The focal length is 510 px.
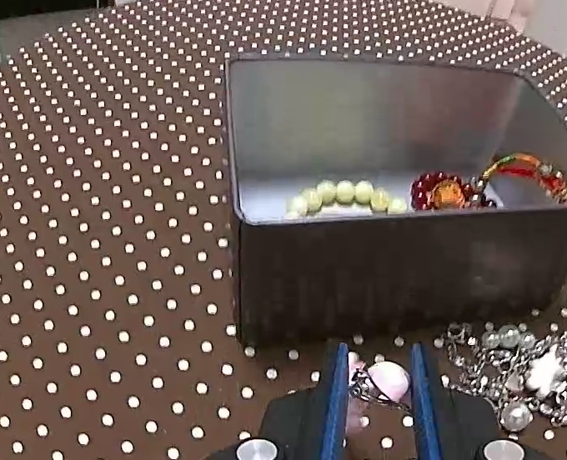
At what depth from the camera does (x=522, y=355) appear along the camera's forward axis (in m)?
0.19

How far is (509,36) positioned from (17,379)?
17.70 inches

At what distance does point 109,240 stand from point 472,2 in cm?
236.8

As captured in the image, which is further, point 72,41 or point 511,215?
point 72,41

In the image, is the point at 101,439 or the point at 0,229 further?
the point at 0,229

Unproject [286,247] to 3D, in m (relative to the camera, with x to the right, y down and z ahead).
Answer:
(0.001, 0.005, 0.148)

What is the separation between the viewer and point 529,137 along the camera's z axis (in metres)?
0.22

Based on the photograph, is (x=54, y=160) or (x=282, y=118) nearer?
(x=282, y=118)

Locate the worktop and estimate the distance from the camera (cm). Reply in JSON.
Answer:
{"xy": [45, 274], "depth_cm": 20.2}

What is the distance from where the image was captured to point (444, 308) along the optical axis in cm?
19.0

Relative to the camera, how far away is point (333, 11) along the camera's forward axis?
39.6 centimetres

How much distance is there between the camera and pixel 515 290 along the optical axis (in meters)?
0.19

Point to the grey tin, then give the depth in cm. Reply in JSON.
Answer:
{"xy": [403, 274], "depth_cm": 16.8}

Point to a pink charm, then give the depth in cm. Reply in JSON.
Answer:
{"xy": [383, 384], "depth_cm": 12.4}

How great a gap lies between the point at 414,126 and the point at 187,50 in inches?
7.02

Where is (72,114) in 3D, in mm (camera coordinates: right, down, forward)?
(-125, -65, 277)

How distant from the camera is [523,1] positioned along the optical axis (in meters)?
2.11

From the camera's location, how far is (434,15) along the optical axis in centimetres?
41.8

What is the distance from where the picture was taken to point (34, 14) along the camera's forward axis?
1.89m

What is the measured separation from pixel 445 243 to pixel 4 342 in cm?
17.0
